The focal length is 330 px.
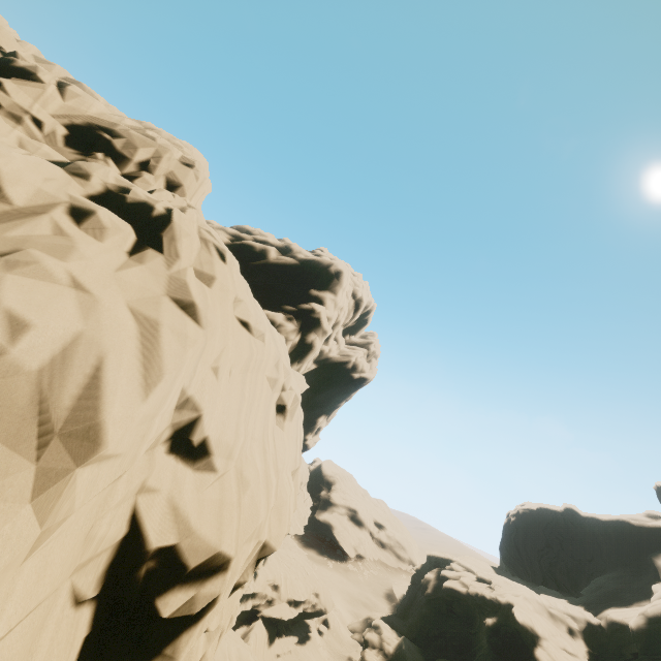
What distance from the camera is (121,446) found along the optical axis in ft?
19.2

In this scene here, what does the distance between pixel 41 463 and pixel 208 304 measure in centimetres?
562

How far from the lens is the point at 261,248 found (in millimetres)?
30828

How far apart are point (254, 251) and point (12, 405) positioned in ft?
87.6

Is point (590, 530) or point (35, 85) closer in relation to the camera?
point (35, 85)

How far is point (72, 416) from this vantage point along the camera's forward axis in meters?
5.46

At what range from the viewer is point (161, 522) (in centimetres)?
765

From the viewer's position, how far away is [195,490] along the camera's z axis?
862cm

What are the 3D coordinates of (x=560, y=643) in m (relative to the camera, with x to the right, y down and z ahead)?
(21.40, 29.19, 30.78)

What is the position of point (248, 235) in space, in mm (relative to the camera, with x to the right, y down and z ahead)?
(-7981, -9186, 32125)

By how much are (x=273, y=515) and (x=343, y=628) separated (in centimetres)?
6389

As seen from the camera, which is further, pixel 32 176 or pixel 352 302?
pixel 352 302

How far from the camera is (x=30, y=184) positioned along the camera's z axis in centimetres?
904

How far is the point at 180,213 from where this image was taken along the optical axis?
1271 cm

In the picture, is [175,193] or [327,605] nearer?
[175,193]

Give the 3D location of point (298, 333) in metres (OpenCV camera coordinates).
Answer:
(-2.83, 0.23, 29.69)

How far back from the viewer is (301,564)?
53562 millimetres

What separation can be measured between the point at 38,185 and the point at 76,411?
7.62 metres

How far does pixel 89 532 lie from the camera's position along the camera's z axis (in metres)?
6.12

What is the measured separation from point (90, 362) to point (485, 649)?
154 ft

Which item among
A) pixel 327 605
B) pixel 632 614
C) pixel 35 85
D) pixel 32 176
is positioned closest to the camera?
pixel 32 176

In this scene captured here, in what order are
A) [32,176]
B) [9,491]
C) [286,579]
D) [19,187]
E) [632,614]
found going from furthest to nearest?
1. [286,579]
2. [632,614]
3. [32,176]
4. [19,187]
5. [9,491]

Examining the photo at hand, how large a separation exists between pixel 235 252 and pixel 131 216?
18.8 meters
